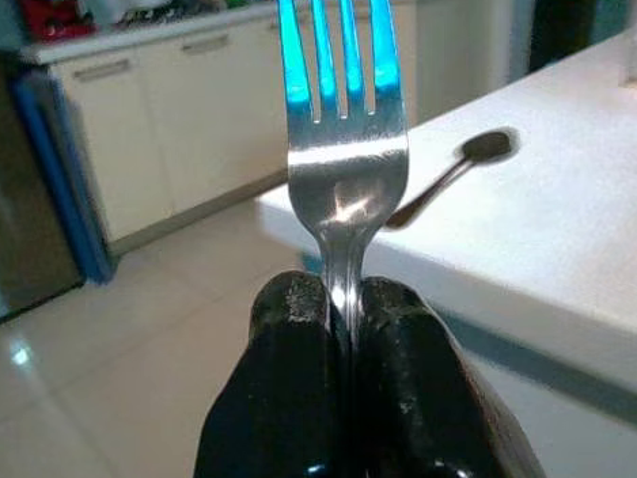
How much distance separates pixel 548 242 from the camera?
0.321 meters

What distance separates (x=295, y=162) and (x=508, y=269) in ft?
0.707

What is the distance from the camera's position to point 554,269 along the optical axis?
0.295m

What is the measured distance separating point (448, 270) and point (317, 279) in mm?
224

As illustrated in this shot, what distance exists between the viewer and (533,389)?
0.959ft

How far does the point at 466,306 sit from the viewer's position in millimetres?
308

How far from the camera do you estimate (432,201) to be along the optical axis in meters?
0.386

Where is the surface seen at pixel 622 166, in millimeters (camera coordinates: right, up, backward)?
(218, 52, -406)

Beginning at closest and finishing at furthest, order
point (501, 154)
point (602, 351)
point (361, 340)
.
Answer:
1. point (361, 340)
2. point (602, 351)
3. point (501, 154)

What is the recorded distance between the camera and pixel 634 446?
26.1 centimetres

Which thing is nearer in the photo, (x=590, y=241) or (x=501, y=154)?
(x=590, y=241)

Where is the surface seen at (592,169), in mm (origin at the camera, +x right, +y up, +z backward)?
(197, 50, -406)

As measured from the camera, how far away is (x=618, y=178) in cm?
38.8

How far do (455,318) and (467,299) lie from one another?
0.018 m

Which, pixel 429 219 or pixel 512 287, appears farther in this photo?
pixel 429 219

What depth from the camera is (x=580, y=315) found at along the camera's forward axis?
0.852 ft

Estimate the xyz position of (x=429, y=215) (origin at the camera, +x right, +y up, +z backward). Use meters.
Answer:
(0.073, 0.015, -0.368)

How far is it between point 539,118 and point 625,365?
32.5 cm

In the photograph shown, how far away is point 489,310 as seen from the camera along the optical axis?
296mm

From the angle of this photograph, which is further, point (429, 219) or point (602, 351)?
point (429, 219)

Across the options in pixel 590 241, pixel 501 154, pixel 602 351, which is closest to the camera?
pixel 602 351

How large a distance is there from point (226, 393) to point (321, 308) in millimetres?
23

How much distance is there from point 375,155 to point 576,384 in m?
0.215
